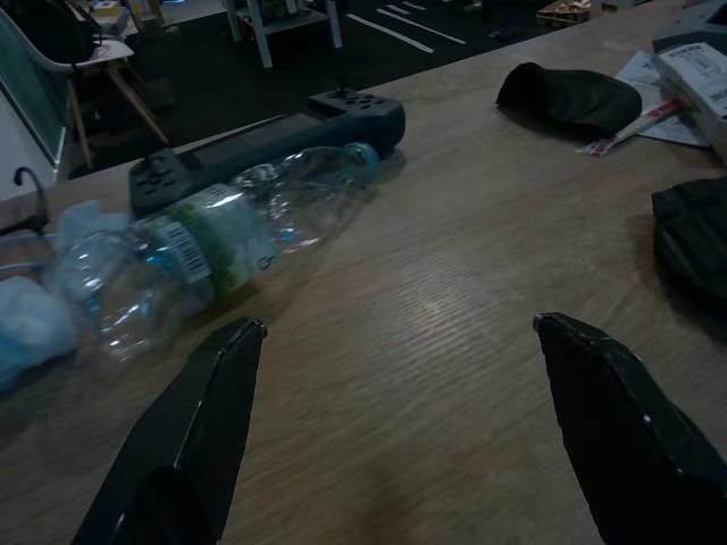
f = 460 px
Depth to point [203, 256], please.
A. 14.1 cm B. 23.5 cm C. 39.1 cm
B
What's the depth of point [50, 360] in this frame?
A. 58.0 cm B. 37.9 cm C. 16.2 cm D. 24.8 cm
D
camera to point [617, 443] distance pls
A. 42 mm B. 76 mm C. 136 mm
B
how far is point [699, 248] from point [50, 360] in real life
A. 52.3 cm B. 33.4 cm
B
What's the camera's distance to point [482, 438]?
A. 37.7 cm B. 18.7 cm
B
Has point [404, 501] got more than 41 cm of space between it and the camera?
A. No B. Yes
A
